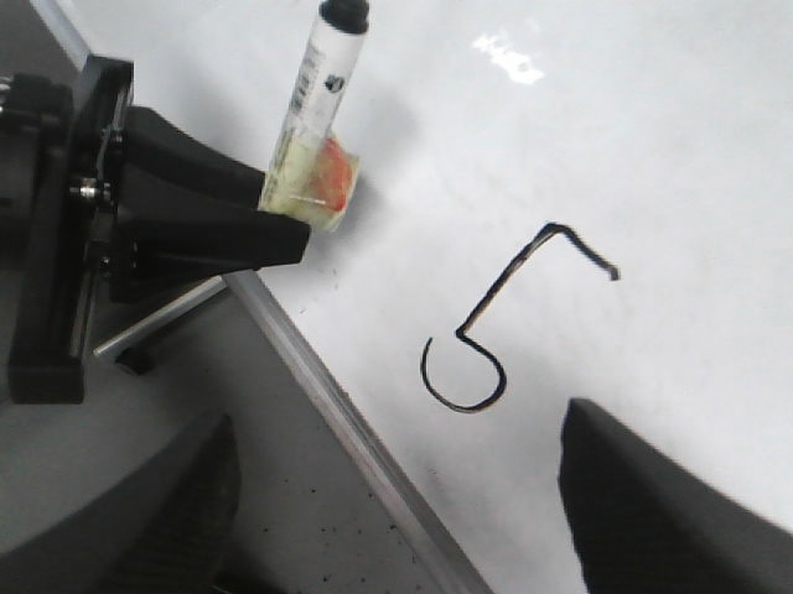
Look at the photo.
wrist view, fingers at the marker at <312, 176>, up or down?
up

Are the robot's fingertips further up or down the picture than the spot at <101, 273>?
down

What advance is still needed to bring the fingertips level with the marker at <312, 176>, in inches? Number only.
5.3

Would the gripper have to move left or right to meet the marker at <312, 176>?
left

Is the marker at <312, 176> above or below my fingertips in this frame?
above

